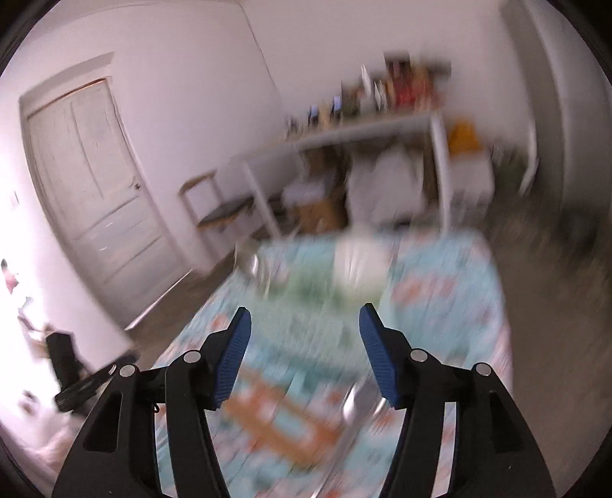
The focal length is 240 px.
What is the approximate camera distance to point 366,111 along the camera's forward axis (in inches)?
43.16

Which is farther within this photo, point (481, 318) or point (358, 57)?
point (358, 57)

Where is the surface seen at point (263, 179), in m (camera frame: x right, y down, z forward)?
(-0.384, -0.730, 2.207)

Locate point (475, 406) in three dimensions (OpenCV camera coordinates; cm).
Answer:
(5.3, 4.7, 4.6)

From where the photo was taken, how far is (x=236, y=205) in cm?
161.6

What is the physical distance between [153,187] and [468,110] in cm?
257.3

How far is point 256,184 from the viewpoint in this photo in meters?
1.462

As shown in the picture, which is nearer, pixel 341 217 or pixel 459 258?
pixel 459 258

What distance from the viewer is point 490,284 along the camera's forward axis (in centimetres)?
28.6

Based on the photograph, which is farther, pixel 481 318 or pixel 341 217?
pixel 341 217

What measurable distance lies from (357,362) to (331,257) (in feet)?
0.807

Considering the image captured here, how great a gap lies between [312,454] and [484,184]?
5.897ft

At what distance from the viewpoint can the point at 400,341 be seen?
83mm

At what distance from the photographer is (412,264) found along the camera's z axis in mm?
365

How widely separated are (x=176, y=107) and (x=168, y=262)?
1317mm

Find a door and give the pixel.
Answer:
[96, 184]

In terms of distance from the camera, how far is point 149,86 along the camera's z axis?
48.71 inches

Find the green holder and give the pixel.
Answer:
[325, 291]

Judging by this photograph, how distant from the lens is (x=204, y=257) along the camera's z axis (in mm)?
1810
